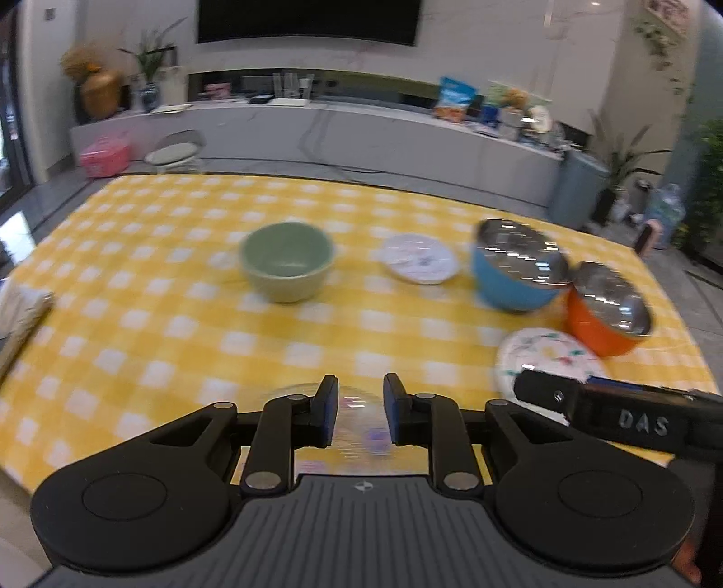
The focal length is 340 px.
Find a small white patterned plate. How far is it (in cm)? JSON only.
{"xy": [420, 258], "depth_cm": 41.3}
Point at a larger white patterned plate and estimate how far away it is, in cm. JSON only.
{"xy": [548, 357], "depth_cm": 31.2}
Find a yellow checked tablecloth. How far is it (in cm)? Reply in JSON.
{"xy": [180, 316], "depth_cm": 30.1}
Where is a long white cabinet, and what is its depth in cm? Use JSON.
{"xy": [361, 135], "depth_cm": 149.4}
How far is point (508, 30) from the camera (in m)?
1.200
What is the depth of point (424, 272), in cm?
39.0
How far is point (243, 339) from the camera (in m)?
0.294
